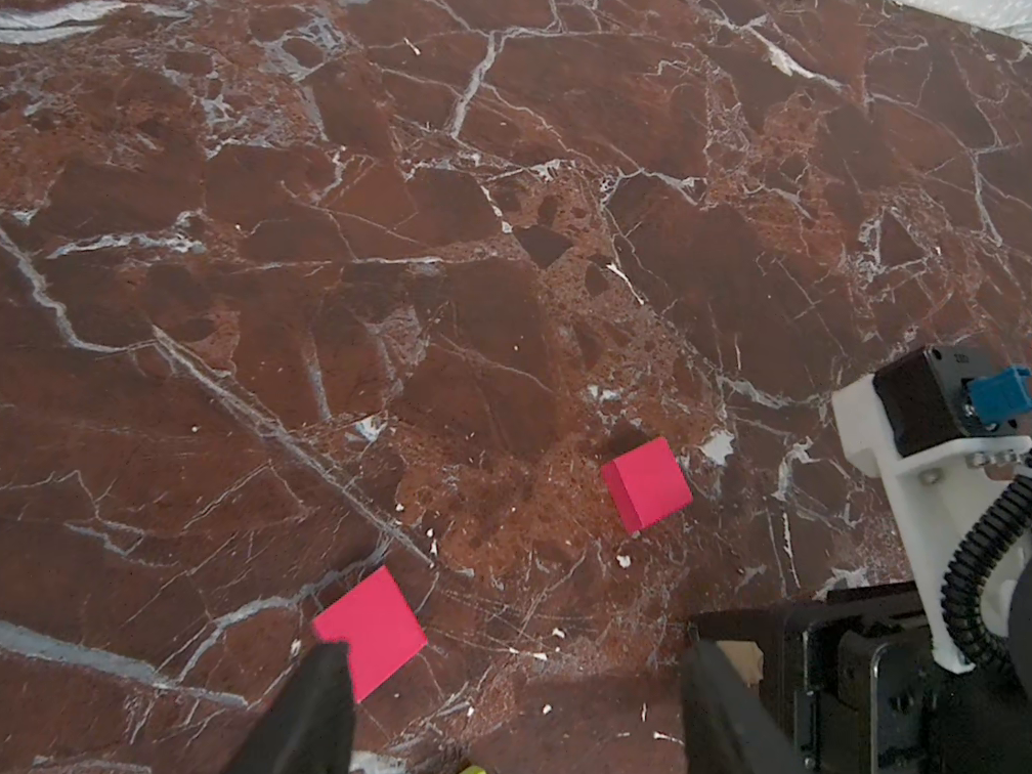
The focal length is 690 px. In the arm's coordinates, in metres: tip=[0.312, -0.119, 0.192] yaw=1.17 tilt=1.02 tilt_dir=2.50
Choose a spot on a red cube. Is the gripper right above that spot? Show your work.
Red cube: at (369, 617)
Spot straight below the gripper: (328, 705)
Error right in the picture ≈ 0.008 m
Error up in the picture ≈ 0.025 m
Picture right, in the arm's axes = (cos(yaw), sin(yaw)) = (cos(1.17), sin(1.17)) = (0.390, 0.921)
Picture up, in the arm's axes = (-sin(yaw), cos(yaw)) = (-0.921, 0.390)
Move = error right * picture right + error up * picture up = 0.008 * (0.390, 0.921) + 0.025 * (-0.921, 0.390) = (-0.020, 0.017) m
New position = tip + move = (0.312, -0.119) + (-0.020, 0.017) = (0.292, -0.102) m
Length of the move = sqrt((-0.020)^2 + 0.017^2) = 0.026 m
Lined up (within 0.02 m)? 0.026 >= 0.02, so no
